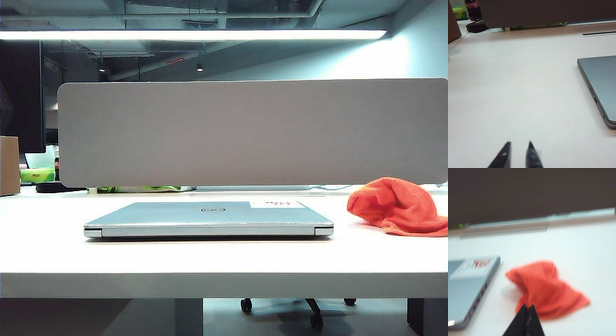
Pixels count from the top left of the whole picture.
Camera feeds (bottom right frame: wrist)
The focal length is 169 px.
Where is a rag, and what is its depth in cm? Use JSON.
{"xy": [546, 291], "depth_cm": 29.1}
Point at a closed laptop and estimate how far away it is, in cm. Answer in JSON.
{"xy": [457, 291], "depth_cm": 35.0}
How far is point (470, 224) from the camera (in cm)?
84.8
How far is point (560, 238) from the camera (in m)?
0.585
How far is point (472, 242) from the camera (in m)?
0.648
